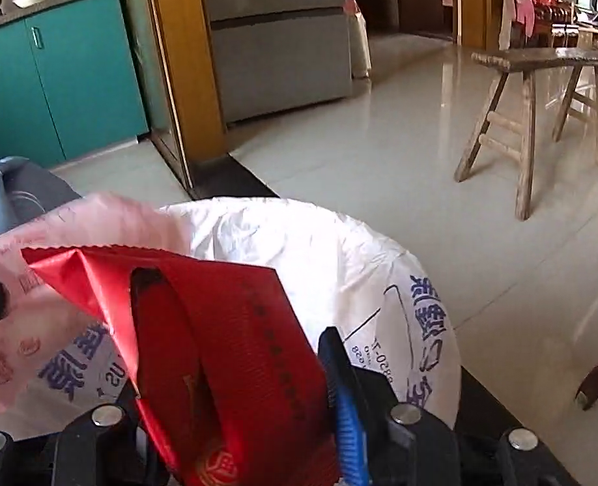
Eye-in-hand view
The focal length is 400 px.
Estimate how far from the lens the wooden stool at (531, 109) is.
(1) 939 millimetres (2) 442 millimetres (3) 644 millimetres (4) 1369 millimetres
1
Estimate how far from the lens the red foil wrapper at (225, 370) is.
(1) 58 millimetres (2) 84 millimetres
2
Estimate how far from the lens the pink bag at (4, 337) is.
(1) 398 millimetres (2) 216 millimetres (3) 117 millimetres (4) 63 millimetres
3
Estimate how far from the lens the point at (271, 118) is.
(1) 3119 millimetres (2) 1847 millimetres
2
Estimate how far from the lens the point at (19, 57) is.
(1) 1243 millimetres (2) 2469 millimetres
1
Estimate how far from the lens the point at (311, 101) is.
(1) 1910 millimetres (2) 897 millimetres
1
